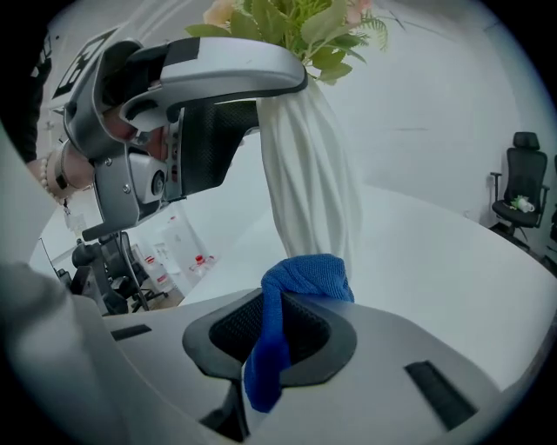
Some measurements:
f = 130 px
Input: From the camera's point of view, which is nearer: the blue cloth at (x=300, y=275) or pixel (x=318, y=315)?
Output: Pixel (x=318, y=315).
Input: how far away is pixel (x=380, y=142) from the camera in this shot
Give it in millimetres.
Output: 621mm.
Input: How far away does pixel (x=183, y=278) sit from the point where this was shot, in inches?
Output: 39.4in.
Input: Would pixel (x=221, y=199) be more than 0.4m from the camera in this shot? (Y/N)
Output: Y.
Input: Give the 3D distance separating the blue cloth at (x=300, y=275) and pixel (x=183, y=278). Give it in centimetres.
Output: 134.8cm.
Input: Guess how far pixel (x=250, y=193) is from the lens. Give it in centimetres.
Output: 90.2cm.
